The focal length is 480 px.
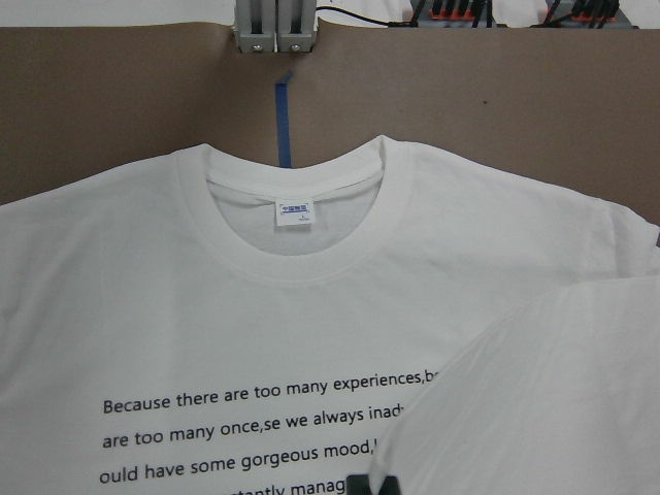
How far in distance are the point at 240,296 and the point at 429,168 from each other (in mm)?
191

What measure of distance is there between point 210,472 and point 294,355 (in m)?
0.098

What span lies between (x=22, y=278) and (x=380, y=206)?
0.911 ft

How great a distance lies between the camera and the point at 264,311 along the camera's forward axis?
36.4cm

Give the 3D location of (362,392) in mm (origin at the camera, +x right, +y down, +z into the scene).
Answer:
(23, 110, 357)

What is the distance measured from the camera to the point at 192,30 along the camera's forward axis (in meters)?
0.416

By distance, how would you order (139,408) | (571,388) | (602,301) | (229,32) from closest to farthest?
(139,408) → (571,388) → (602,301) → (229,32)

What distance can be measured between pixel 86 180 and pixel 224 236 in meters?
0.116

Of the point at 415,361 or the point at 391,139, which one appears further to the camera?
the point at 391,139

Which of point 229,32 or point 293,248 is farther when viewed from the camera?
point 229,32

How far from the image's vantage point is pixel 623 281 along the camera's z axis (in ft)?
1.305

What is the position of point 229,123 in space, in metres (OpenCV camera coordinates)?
(-0.085, -0.103, 0.400)

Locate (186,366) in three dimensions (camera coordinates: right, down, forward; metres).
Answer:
(-0.106, 0.088, 0.347)

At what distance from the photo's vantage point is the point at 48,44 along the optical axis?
0.398 m

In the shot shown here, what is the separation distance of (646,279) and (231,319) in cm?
34.3

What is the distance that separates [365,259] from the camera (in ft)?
1.261

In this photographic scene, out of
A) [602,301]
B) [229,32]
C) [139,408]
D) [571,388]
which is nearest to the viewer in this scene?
[139,408]

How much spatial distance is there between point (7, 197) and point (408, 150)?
0.320 meters

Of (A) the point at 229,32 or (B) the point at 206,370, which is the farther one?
(A) the point at 229,32

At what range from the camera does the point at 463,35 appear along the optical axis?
1.475 feet

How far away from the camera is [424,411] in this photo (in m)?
0.350

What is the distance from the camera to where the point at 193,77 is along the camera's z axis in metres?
0.406

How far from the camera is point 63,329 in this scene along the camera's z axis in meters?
0.344
